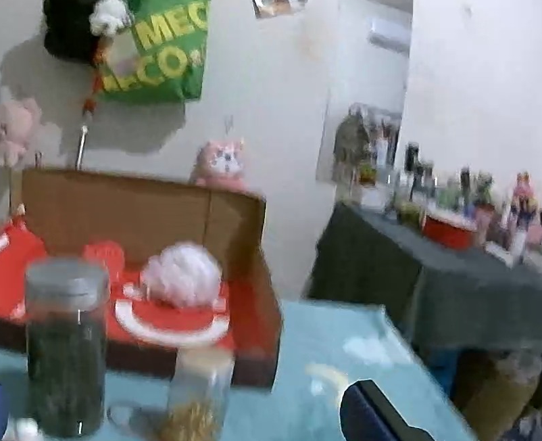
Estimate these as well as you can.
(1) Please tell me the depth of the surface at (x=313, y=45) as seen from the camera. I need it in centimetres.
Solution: That's 136.2 cm.
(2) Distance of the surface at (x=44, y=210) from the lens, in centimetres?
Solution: Around 53.6 cm.
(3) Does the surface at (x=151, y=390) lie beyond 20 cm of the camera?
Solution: yes
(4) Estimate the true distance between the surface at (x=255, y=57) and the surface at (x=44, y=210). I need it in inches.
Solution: I get 39.8 in.
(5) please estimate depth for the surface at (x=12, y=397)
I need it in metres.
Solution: 0.263 m or so.
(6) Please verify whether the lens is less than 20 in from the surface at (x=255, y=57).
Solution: no
